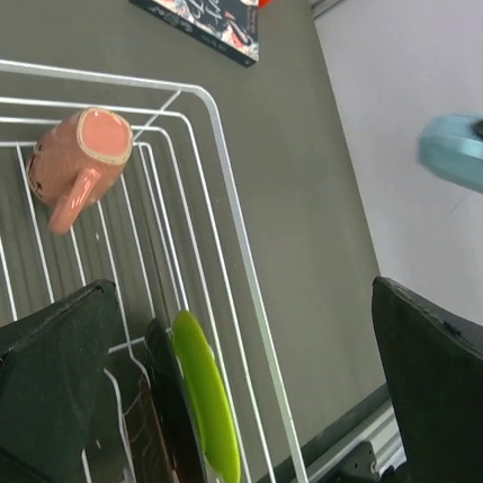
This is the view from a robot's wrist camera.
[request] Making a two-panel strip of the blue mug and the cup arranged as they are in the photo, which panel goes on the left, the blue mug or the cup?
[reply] The cup.
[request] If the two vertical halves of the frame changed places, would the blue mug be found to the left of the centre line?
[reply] Yes.
